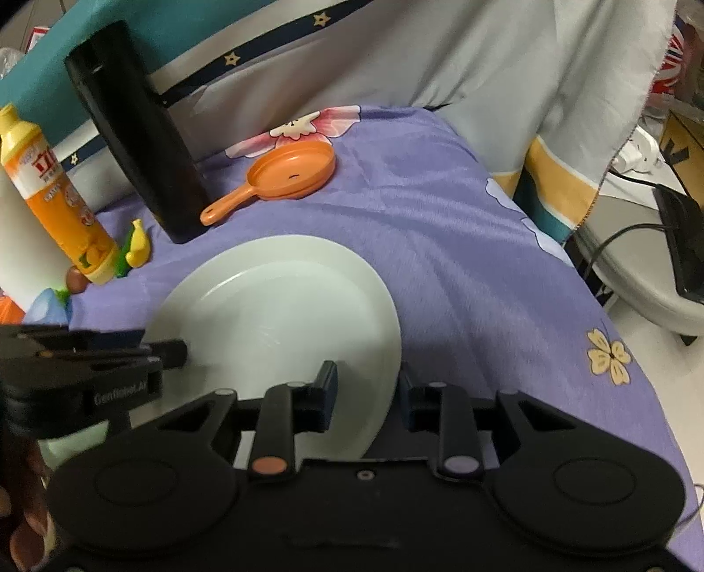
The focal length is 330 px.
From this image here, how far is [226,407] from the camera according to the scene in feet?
0.254

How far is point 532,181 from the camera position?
0.354 metres

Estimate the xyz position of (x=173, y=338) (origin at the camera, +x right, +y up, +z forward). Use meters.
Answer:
(-0.130, -0.032, 0.195)

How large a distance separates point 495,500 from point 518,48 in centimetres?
42.9

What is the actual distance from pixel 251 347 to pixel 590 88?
1.307 ft

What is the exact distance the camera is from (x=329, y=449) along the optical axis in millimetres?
142

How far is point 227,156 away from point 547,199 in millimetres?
388

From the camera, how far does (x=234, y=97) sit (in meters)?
0.287

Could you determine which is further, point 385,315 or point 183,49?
point 183,49

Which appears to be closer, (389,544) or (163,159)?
(389,544)

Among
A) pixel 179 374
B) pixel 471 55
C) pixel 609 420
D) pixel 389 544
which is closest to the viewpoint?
pixel 389 544

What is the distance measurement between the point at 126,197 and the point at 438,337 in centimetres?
46.4

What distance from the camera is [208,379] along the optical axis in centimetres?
17.9

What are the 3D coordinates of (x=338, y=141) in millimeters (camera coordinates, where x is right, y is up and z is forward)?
(-30, 174, 352)

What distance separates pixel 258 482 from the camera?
0.051 meters

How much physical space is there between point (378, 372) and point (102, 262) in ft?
1.089

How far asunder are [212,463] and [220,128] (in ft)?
1.239

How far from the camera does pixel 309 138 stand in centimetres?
35.9

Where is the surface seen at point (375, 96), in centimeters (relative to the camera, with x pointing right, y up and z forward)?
(1.4, 23.8, 35.0)

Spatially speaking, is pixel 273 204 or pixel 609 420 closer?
pixel 609 420

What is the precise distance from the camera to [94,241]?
10.45 inches

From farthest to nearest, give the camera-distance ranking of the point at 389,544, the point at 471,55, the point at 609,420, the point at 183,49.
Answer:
the point at 471,55, the point at 183,49, the point at 609,420, the point at 389,544

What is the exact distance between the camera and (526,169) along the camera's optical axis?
0.372 meters
